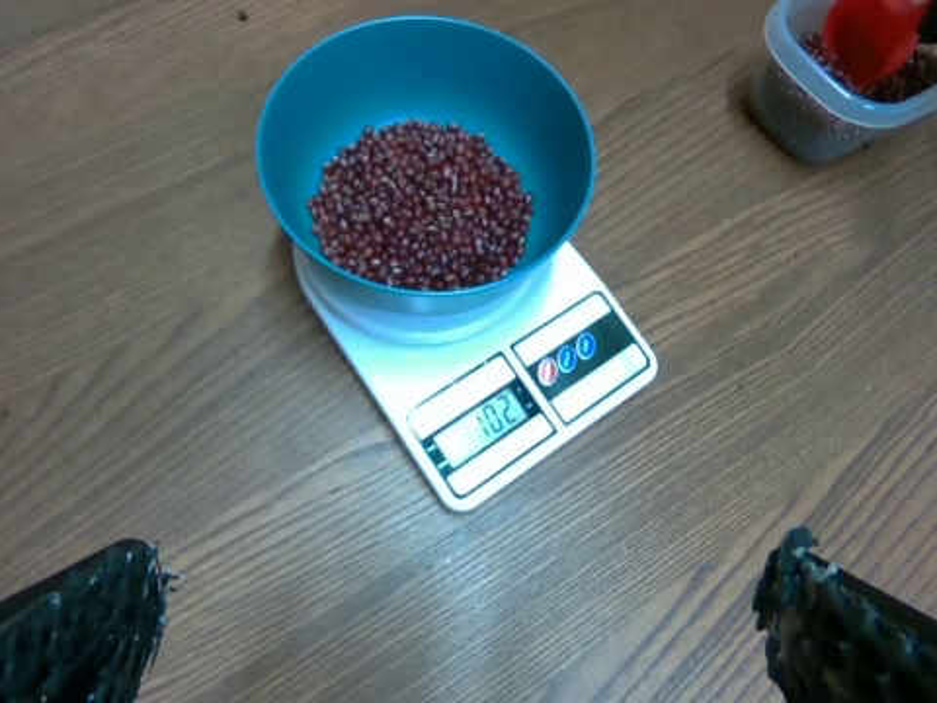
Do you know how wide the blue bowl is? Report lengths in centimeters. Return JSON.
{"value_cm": 16.2}
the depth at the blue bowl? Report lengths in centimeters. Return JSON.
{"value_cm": 36.0}
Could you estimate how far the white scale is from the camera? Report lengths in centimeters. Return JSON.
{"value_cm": 35.6}
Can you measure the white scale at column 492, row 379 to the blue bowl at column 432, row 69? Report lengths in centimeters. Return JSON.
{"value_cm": 18.0}
